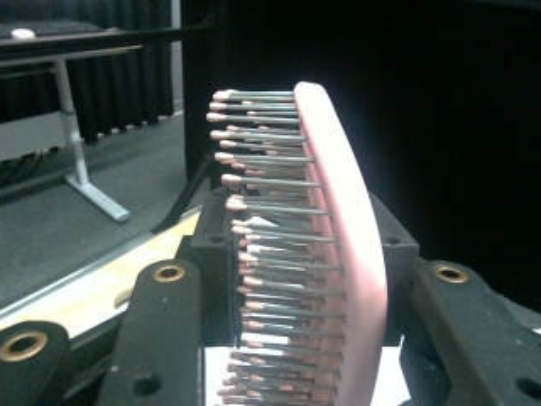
Operator: How far from the camera would you say pixel (494,332) is in meters?
Robot: 0.06 metres
Operator: From pixel (320,58), how far is pixel (181,144) in meters?
Robot: 1.53 metres
Operator: When you look at this picture and think about how far things are from the camera, which would you say is nearer, pixel (382,109) or pixel (141,78)?
Robot: pixel (382,109)
Operator: What's the range from the camera to pixel (132,75) in meters?
Robot: 2.25 metres
Operator: Please identify which of pixel (183,178) and pixel (320,58) is nearest the camera.
Robot: pixel (320,58)
Operator: distance camera pixel (181,144)
(Unit: meters)
Robot: 2.35 metres
Operator: Distance of pixel (132,75) relative to pixel (494,332) in meters?
Robot: 2.51 metres
Operator: How far is pixel (382,109) to pixel (141,78) in meters?
Robot: 1.90 metres
